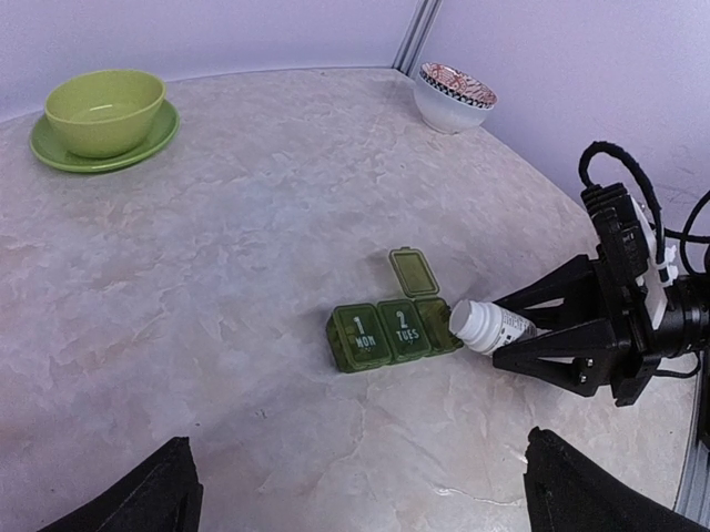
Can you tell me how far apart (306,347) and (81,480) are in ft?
0.51

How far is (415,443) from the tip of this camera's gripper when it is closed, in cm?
13.7

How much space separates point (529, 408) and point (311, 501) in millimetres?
171

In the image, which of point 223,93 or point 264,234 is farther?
point 223,93

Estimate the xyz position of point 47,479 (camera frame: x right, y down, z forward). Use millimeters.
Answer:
(-156, 107, 133)

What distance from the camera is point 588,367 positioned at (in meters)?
0.21

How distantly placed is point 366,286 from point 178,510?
0.22 meters

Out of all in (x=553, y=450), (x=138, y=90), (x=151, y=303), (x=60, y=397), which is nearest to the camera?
(x=553, y=450)

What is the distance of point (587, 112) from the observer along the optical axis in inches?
21.18

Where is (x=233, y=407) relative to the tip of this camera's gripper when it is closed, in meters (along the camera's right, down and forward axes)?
(-0.069, 0.026, 0.104)

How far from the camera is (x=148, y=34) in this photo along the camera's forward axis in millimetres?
376

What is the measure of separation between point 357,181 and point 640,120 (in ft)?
1.59

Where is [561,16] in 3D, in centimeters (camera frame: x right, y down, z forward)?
(34.2, -41.7, 49.6)

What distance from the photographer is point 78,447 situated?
0.497 ft

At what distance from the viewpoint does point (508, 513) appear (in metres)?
0.20

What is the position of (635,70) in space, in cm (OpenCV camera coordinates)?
(43.6, -30.7, 45.0)

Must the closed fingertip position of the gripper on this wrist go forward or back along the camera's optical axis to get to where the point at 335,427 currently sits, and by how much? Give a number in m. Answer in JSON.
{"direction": "forward", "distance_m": 0.115}

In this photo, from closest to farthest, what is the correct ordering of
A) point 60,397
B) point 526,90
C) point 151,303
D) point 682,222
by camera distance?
point 60,397
point 151,303
point 682,222
point 526,90

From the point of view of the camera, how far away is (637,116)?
0.48m

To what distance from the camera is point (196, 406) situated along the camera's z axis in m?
0.19

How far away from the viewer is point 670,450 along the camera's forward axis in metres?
0.26

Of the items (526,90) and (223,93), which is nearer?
(223,93)

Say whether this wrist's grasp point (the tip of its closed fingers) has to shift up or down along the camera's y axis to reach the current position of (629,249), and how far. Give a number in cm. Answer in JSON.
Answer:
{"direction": "up", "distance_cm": 5.9}

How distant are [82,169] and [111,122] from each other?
1.87 inches

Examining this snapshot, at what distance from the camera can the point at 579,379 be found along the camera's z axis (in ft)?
0.72

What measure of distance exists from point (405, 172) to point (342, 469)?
0.32 meters

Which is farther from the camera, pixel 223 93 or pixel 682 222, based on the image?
pixel 682 222
